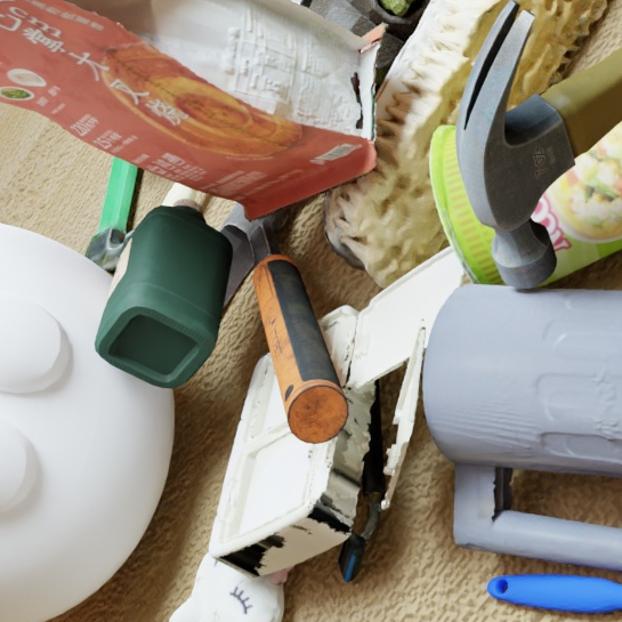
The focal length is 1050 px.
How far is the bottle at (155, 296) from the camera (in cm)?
64.2
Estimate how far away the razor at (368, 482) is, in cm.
58.9
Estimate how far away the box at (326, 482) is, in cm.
55.2
